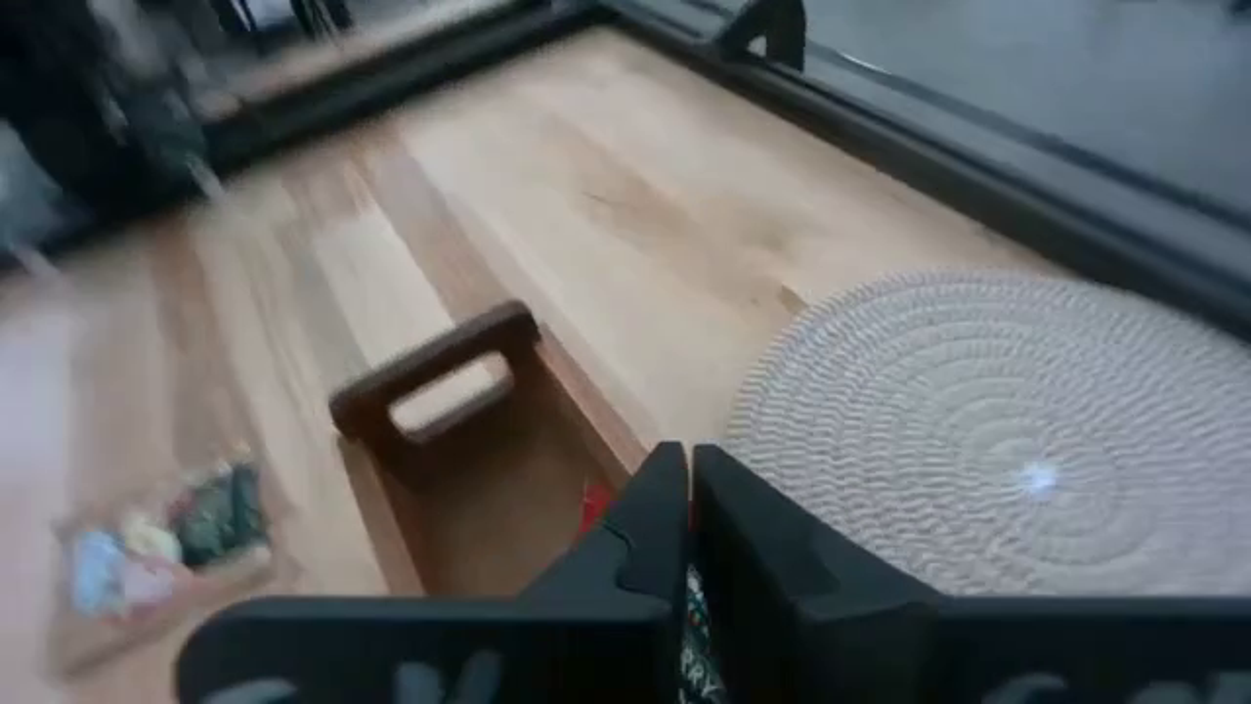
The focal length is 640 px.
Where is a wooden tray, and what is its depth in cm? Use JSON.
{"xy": [472, 482], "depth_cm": 23.1}
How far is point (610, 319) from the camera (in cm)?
28.8
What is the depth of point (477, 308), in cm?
30.7
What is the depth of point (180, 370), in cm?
30.9
